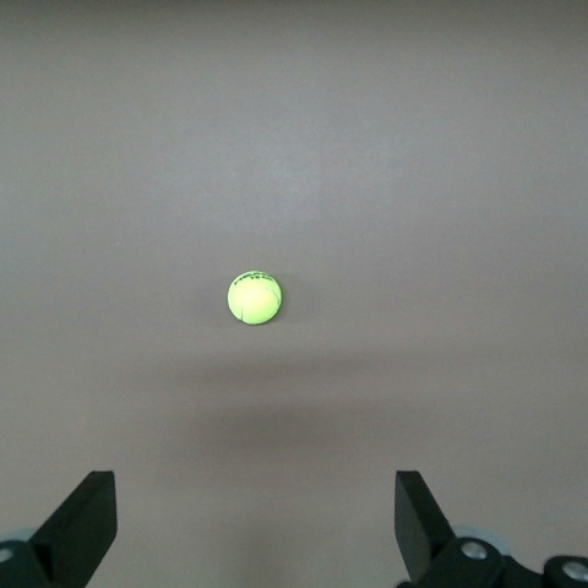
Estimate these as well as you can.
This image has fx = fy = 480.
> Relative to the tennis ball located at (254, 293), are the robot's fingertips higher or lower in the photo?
The robot's fingertips are lower in the photo.
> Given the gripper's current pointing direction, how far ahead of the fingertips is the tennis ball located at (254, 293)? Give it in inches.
It's 16.2 inches.
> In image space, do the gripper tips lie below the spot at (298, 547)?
No.
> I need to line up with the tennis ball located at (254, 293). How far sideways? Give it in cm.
3.0 centimeters to the left, roughly.
